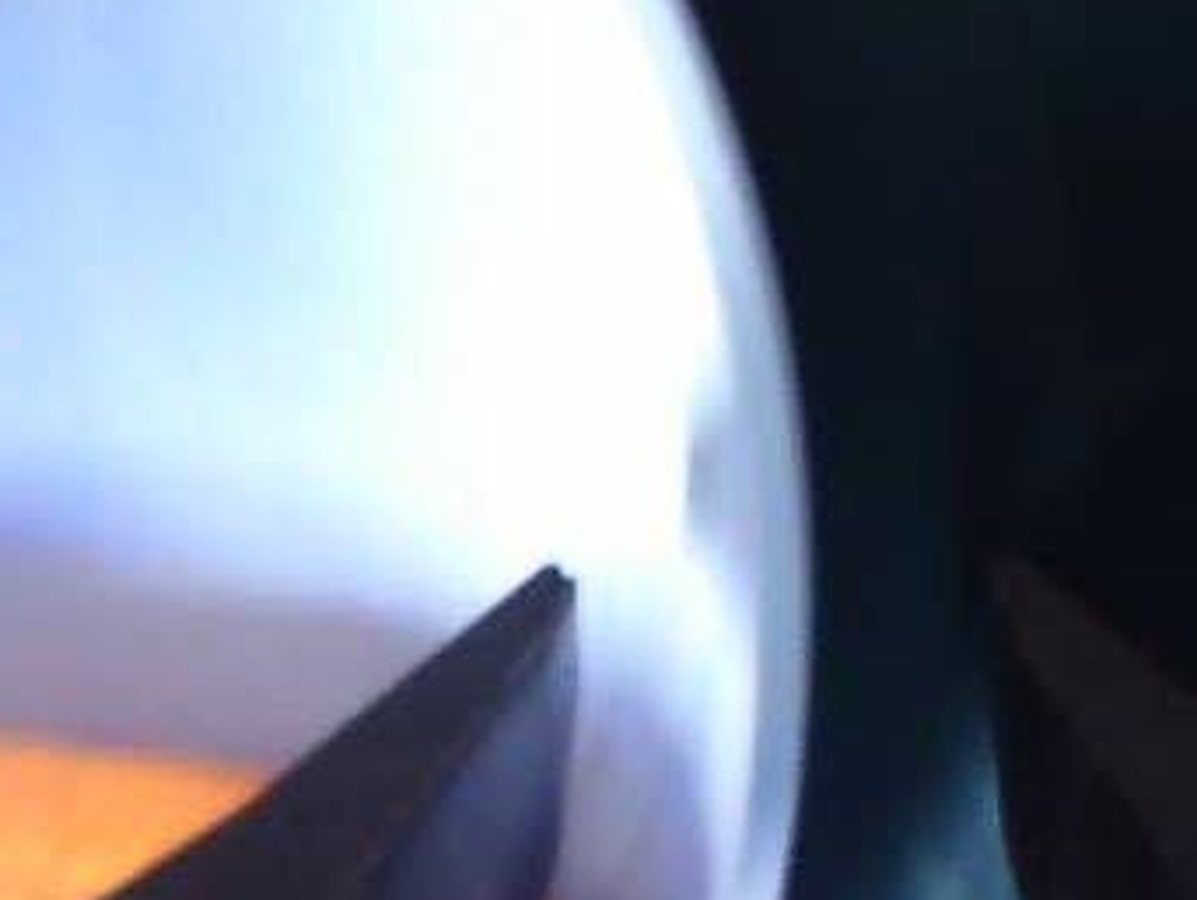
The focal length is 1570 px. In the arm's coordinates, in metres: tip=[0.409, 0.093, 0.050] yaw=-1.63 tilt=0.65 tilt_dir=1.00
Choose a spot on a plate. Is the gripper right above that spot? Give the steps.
Plate: pixel (159, 99)
Spot straight below the gripper: (789, 612)
Offset right in the picture: about -0.067 m
Offset up in the picture: about 0.040 m
Picture right, in the arm's axes = (cos(yaw), sin(yaw)) = (cos(-1.63), sin(-1.63)) = (-0.059, -0.998)
Picture up, in the arm's axes = (-sin(yaw), cos(yaw)) = (0.998, -0.059)
Move = offset right * picture right + offset up * picture up = -0.067 * (-0.059, -0.998) + 0.040 * (0.998, -0.059) = (0.044, 0.065) m
New position = tip + move = (0.409, 0.093) + (0.044, 0.065) = (0.453, 0.158) m
Length of the move = sqrt(0.044^2 + 0.065^2) = 0.078 m
Lined up (within 0.02 m)? 0.078 >= 0.02, so no
